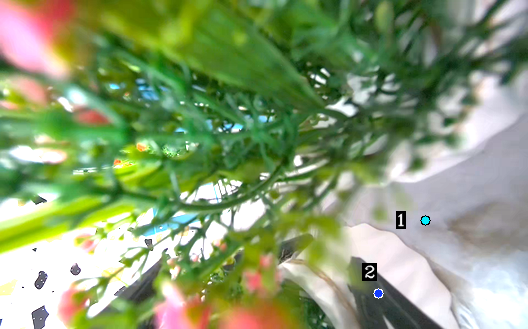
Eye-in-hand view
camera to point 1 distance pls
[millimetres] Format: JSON {"answer_mm": 117}
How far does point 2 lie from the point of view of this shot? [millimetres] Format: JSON {"answer_mm": 72}
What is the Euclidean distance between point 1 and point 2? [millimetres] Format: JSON {"answer_mm": 76}
